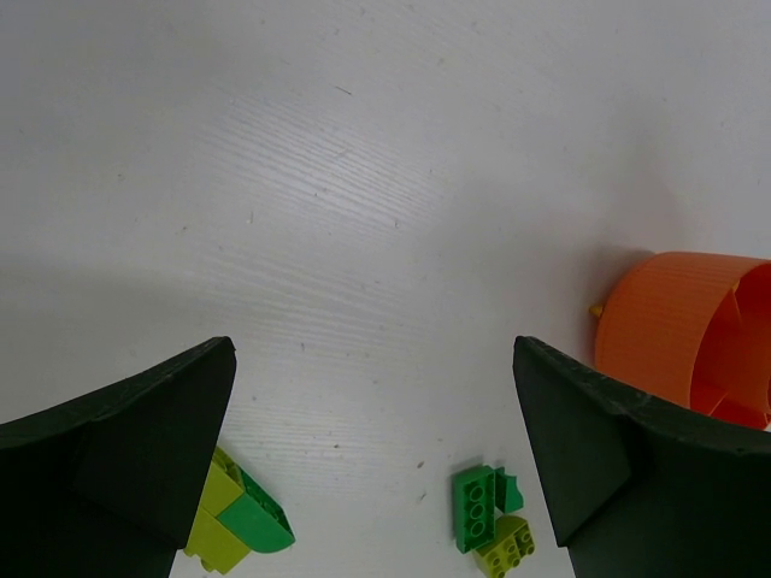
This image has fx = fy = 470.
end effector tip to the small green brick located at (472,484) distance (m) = 0.250
